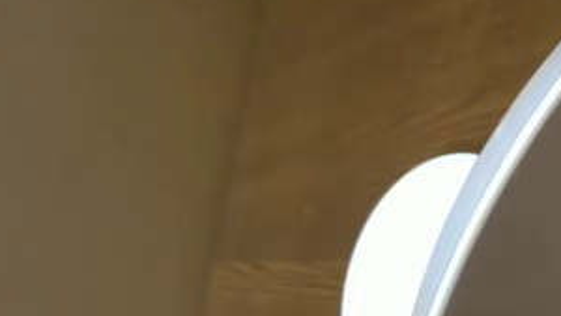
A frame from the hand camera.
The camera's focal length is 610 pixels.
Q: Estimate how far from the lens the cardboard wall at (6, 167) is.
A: Approx. 65.5 centimetres.
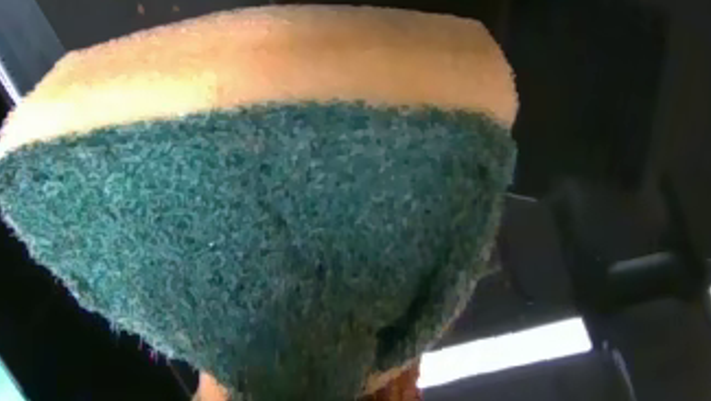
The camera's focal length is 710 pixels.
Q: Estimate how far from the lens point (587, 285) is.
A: Approx. 14.7 centimetres.
